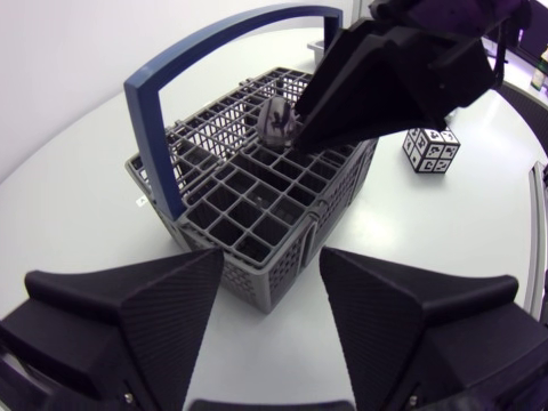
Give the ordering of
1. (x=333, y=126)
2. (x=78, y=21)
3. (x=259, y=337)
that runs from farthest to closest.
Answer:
(x=78, y=21), (x=259, y=337), (x=333, y=126)

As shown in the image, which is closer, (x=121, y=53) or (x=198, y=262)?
(x=198, y=262)

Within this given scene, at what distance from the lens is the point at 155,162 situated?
12.0 centimetres

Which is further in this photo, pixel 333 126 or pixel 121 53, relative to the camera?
pixel 121 53

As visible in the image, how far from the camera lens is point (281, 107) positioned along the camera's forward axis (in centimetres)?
17.5

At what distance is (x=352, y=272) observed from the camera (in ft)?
0.256

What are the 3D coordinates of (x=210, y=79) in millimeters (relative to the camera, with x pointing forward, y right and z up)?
(520, -143, 282)

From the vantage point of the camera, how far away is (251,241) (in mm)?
152

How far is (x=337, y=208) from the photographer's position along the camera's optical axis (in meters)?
0.234

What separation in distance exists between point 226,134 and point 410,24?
16.0cm

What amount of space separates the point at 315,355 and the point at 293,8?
279 millimetres

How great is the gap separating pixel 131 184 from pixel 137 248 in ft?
0.359

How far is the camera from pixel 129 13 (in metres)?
0.411

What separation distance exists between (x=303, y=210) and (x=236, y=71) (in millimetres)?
504

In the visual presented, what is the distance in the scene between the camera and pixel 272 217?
6.04 inches

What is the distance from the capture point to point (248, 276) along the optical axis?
14.8 cm

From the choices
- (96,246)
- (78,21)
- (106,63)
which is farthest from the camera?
(106,63)

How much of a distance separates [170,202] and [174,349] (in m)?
0.095

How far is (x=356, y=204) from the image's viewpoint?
307 millimetres

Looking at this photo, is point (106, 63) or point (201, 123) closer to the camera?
point (201, 123)

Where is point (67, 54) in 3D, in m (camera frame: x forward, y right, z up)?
(0.355, -0.452, 0.319)

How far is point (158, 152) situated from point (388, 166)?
0.322 meters

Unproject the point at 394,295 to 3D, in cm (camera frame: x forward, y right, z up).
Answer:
(5.3, 2.8, -2.1)
